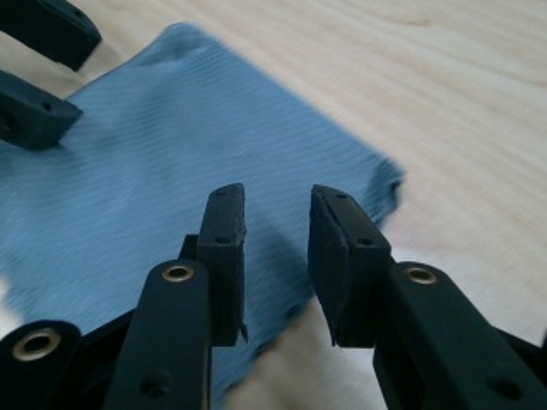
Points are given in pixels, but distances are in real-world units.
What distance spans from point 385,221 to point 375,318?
0.200 ft

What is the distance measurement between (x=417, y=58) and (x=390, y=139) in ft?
0.17

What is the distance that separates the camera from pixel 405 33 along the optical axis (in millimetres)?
180

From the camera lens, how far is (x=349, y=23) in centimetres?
18.3

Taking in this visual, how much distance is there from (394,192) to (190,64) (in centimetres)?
9.9

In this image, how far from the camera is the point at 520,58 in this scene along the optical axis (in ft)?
0.57

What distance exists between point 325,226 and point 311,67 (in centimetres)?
10.6

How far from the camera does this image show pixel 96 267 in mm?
117

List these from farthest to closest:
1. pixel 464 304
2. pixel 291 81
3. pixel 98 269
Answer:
1. pixel 291 81
2. pixel 98 269
3. pixel 464 304

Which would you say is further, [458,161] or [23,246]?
[458,161]

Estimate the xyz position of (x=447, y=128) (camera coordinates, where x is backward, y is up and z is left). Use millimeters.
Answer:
(-152, 30, -68)

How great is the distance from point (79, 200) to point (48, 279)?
0.03 m

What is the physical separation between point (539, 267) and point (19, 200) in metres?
0.18

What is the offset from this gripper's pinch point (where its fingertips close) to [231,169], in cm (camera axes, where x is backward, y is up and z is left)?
(-2.4, 1.9, 1.6)

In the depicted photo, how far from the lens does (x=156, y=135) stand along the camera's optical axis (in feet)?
0.47

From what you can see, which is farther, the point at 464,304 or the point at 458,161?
the point at 458,161

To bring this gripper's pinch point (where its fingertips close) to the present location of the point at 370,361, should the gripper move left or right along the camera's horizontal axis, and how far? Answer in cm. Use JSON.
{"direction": "right", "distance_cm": 2.7}

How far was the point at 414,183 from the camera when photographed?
0.14 metres

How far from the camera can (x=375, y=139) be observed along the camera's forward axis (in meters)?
0.15

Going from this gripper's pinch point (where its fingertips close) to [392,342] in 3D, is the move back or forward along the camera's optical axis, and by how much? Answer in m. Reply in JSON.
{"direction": "back", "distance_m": 0.045}

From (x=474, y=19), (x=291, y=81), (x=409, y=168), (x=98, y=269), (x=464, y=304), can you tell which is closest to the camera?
(x=464, y=304)

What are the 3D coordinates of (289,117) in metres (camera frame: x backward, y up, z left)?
(-0.151, 0.036, -0.006)

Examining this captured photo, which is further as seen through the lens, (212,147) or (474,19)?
(474,19)

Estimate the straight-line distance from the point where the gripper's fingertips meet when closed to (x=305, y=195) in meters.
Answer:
0.02

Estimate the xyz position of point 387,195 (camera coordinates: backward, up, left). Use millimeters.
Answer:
(-134, 3, -40)

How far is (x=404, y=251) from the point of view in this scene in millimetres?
125

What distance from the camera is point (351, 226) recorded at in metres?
0.08
